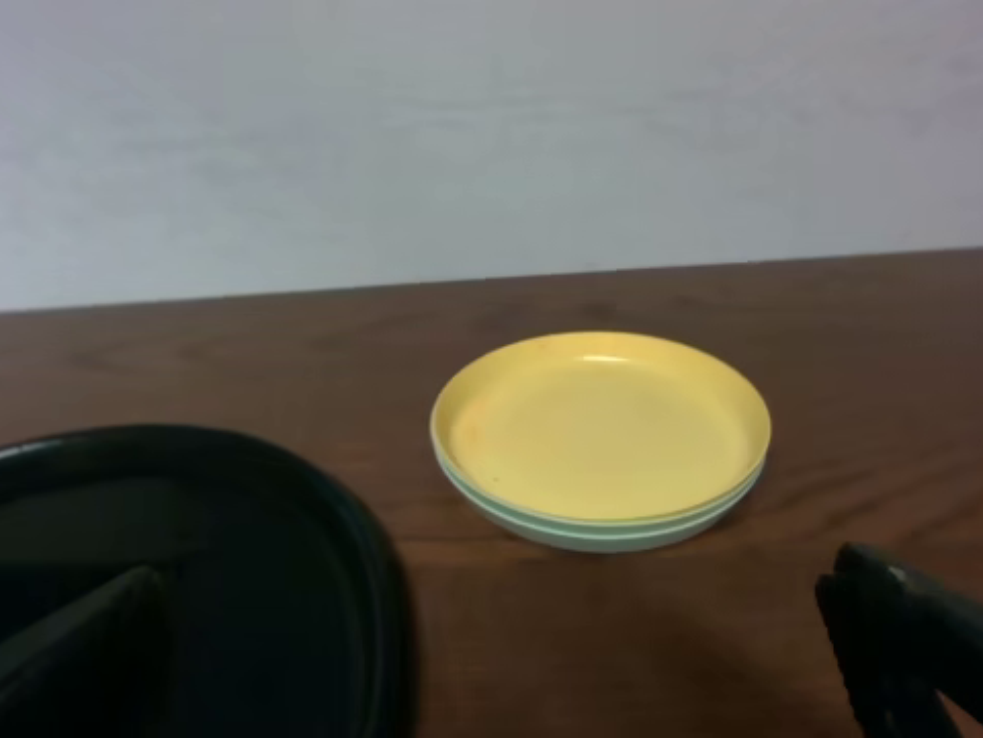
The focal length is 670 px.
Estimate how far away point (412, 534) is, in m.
0.342
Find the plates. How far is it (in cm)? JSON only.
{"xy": [599, 419], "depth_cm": 40.4}
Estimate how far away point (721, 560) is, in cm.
31.5
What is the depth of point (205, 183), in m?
0.569
